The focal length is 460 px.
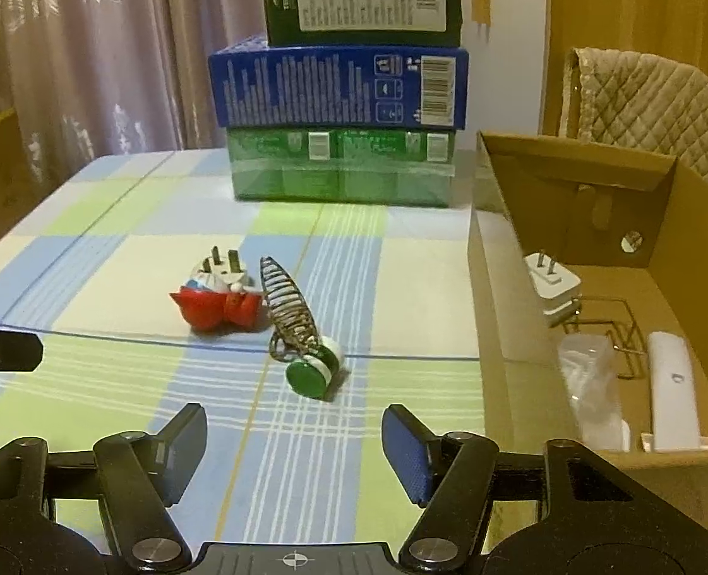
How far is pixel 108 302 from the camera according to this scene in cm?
40.6

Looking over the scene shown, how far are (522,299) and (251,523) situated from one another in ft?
0.615

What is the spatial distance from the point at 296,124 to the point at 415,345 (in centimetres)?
28.8

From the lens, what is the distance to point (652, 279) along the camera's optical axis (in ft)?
1.404

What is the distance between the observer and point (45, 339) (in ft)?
1.186

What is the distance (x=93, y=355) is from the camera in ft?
1.141

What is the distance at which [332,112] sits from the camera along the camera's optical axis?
49.2 centimetres

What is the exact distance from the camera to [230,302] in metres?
0.357

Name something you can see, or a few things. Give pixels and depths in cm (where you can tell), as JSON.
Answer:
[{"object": "white plug adapter", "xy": [220, 267]}, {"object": "open cardboard box", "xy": [486, 305]}, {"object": "green-capped roll", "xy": [312, 369], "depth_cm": 30.9}, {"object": "white bar", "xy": [672, 388], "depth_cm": 28.4}]

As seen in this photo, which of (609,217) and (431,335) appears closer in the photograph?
(431,335)

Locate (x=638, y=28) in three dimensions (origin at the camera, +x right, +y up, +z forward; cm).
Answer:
(46.4, 40.5, 56.8)

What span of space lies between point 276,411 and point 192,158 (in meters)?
0.528

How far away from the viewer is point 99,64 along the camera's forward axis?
4.442ft

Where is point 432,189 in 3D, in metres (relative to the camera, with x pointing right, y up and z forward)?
(0.092, 0.112, 0.532)

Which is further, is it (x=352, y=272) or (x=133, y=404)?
(x=352, y=272)

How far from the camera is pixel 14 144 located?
1.021 metres

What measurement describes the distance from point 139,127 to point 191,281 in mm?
1436

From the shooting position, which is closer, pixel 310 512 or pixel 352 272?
pixel 310 512
